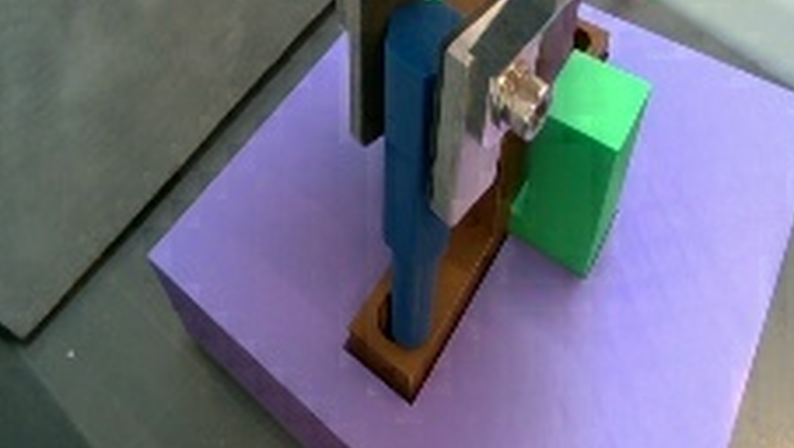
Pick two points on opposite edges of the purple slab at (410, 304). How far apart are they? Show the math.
Real size ≈ 23.8 cm
Edge pixels: (169, 232), (735, 401)
Apparent size = √((735 − 169)² + (401 − 232)²) = 591 px
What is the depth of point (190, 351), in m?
0.29
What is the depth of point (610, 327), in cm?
21.3
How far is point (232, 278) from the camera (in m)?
0.24
